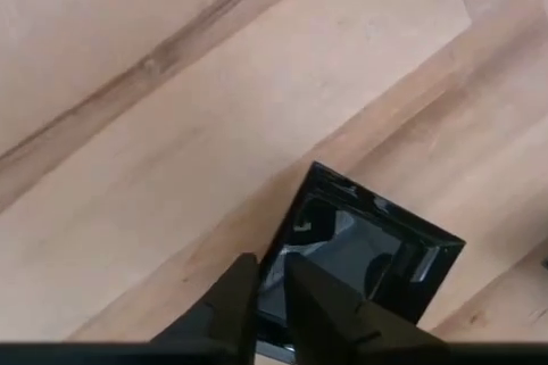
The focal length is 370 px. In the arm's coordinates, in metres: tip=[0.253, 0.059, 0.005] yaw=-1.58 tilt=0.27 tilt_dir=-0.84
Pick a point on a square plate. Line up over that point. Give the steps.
Square plate: at (362, 256)
Going straight down, the gripper lands at: (257, 254)
Offset right in the picture ~ 0.028 m
Offset up in the picture ~ 0.003 m
Picture right, in the arm's axes = (cos(yaw), sin(yaw)) = (cos(-1.58), sin(-1.58)) = (-0.009, -1.000)
Picture up, in the arm's axes = (-sin(yaw), cos(yaw)) = (1.000, -0.009)
Move = offset right * picture right + offset up * picture up = 0.028 * (-0.009, -1.000) + 0.003 * (1.000, -0.009) = (0.003, -0.028) m
New position = tip + move = (0.253, 0.059) + (0.003, -0.028) = (0.256, 0.031) m
Distance to move = sqrt(0.003**2 + (-0.028)**2) = 0.028 m
Lined up to begin with (within 0.02 m)? 0.028 >= 0.02, so no
